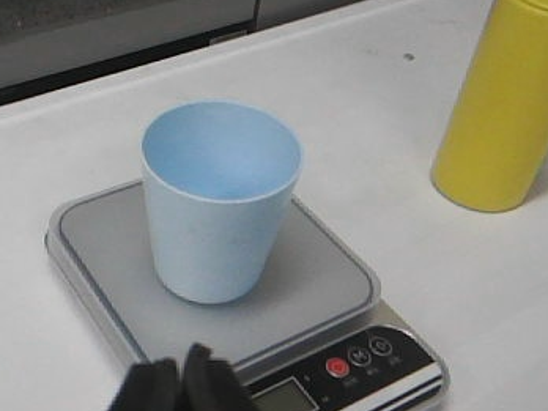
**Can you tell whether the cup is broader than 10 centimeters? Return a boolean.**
false

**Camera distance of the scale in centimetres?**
39.0 centimeters

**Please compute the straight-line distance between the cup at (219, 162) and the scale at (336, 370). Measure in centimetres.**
12.1 centimeters

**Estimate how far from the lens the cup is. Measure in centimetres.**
40.0 centimeters

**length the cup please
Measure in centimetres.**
10.0 centimeters

